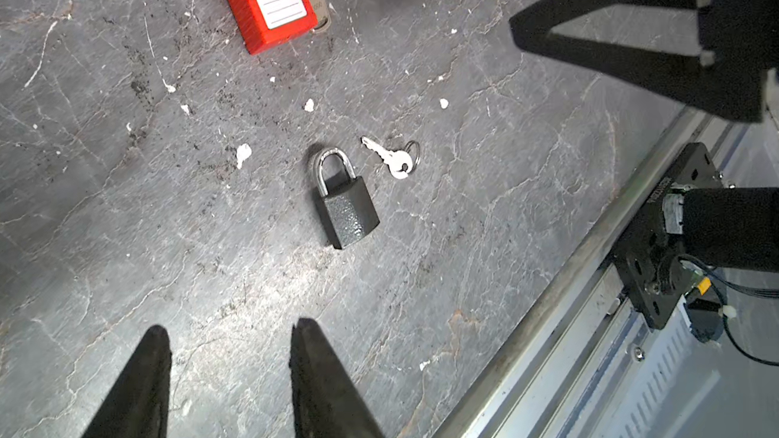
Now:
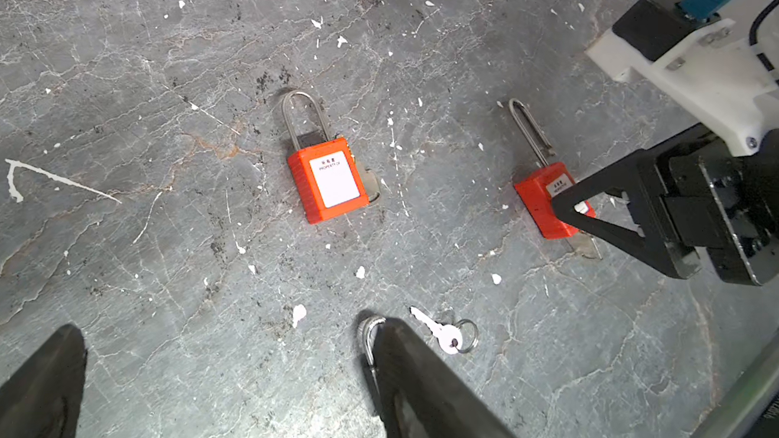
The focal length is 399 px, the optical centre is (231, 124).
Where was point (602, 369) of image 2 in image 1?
[531, 178]
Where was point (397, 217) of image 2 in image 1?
[346, 45]
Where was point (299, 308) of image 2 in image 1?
[243, 148]
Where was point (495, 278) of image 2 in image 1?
[443, 103]
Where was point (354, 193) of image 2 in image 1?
[300, 11]
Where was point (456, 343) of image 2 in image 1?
[406, 168]
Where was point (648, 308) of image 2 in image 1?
[571, 121]
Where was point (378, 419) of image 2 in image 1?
[331, 248]
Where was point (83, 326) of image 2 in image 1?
out of view
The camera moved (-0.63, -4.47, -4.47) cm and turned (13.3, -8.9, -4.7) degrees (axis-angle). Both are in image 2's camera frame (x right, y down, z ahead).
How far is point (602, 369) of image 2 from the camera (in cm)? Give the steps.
Same point in image 1: (531, 178)
Lens distortion: small, but non-square pixels can throw off triangulation
Estimated depth ≈ 29.0 cm
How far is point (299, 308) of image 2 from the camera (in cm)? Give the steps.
Same point in image 1: (243, 148)
Lens distortion: small, but non-square pixels can throw off triangulation
Estimated depth ≈ 24.8 cm
